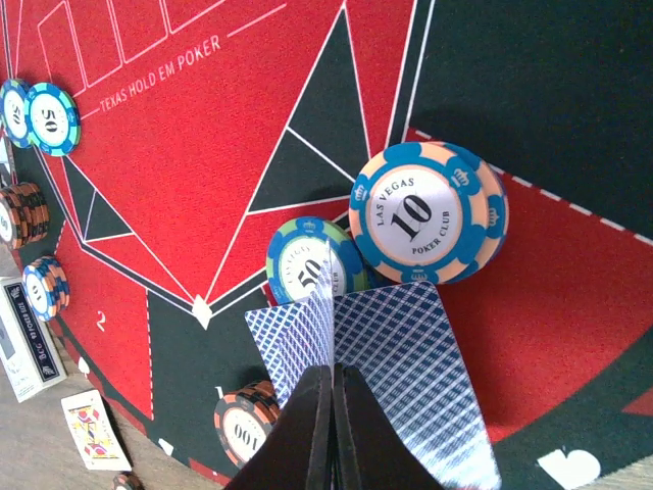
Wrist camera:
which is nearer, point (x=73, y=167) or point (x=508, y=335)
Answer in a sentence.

Of point (x=73, y=167) and point (x=508, y=335), the camera is closer to point (x=508, y=335).

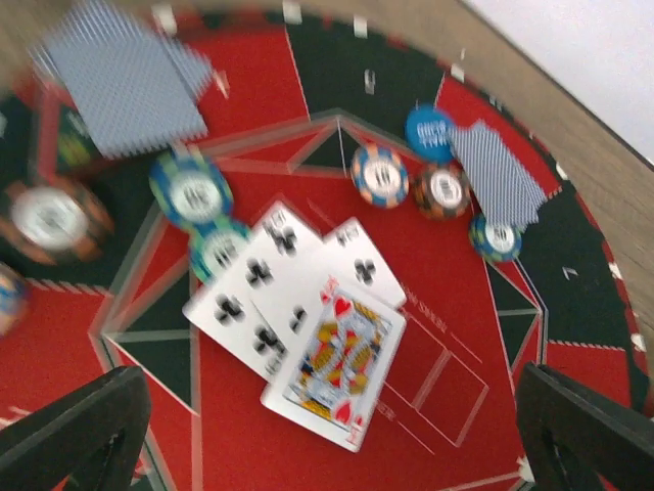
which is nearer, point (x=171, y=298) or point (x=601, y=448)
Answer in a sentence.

Of point (x=171, y=298) and point (x=601, y=448), the camera is closer to point (x=601, y=448).

